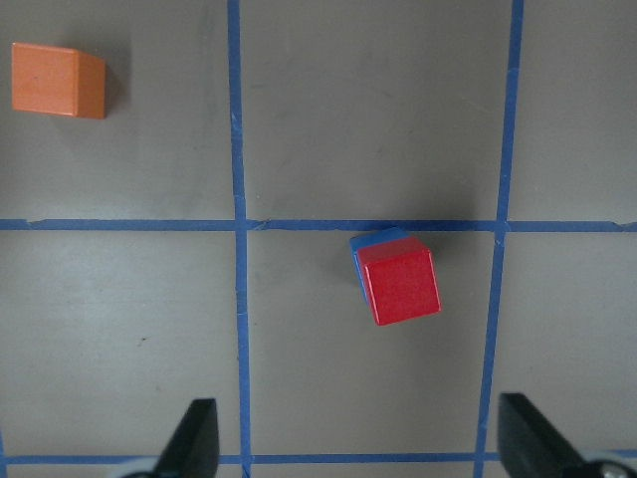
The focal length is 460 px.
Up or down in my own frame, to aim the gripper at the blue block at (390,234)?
Up.
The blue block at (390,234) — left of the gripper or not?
No.
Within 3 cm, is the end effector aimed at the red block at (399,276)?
No.
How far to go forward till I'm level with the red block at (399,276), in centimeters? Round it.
17 cm.
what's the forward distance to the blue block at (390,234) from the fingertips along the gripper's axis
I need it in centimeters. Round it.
24 cm.
